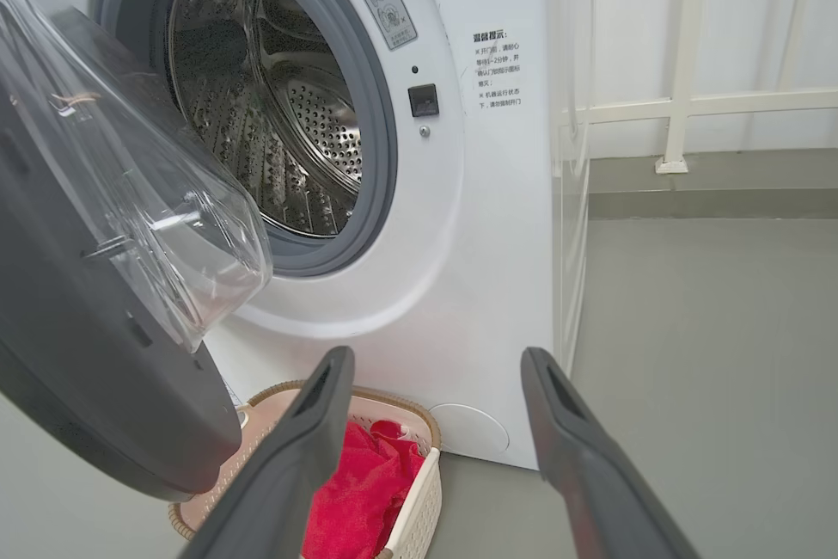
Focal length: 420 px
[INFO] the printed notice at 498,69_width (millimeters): 30
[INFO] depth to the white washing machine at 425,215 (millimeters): 384
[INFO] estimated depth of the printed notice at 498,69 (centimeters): 28
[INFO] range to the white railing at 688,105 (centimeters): 100
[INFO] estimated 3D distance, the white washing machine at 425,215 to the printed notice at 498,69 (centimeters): 14
